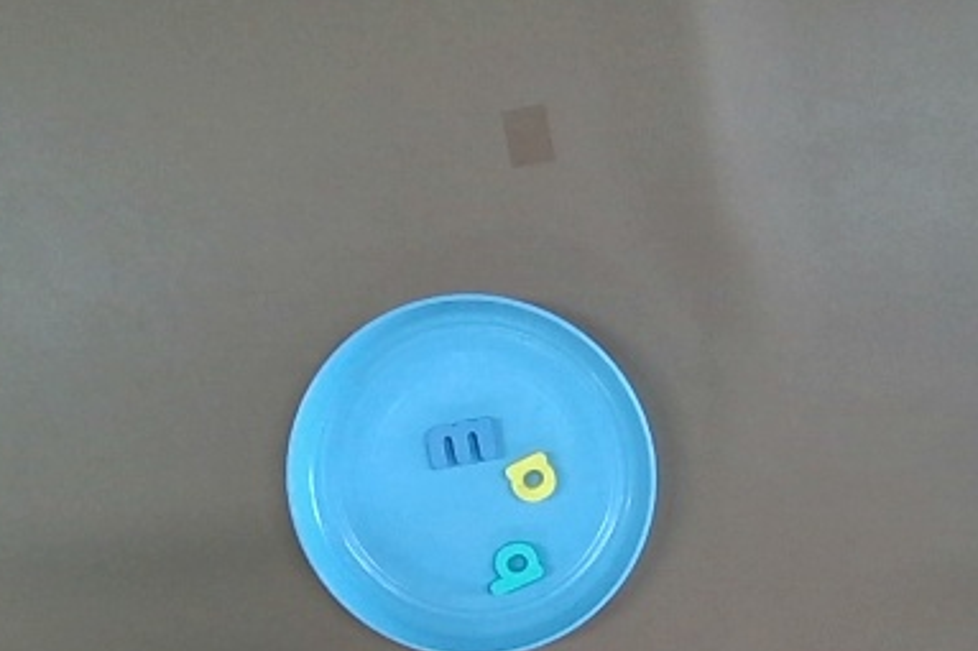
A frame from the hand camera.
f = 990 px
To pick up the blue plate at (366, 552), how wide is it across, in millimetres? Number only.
198
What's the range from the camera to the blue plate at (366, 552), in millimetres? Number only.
552
